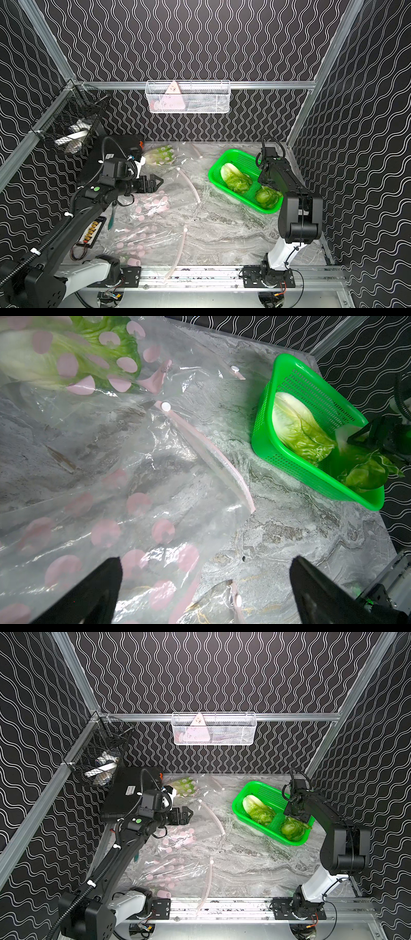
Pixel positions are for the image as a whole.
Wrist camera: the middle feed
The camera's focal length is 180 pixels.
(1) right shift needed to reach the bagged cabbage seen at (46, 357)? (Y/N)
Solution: N
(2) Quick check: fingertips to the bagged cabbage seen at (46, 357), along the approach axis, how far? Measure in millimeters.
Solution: approximately 163 mm
